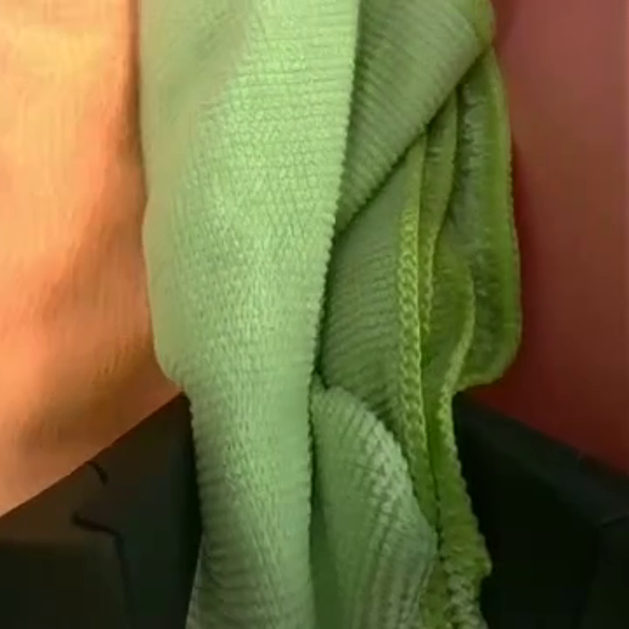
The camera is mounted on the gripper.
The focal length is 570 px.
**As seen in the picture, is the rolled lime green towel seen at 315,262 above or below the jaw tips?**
above

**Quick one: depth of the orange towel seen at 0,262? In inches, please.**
4.3 inches

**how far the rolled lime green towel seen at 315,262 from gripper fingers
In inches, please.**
1.2 inches

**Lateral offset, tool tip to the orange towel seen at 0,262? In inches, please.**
2.5 inches to the left

